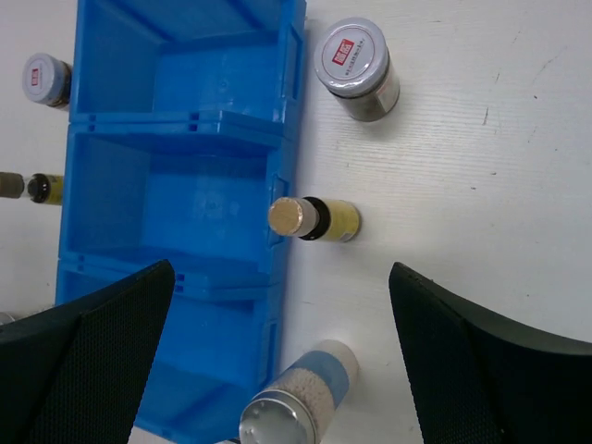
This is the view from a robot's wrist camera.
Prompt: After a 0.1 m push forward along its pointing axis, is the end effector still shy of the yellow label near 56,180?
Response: Yep

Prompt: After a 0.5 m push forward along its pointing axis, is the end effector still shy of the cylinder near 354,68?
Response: Nope

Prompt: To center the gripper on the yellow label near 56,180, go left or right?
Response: left

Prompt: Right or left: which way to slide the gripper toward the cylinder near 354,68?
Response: right

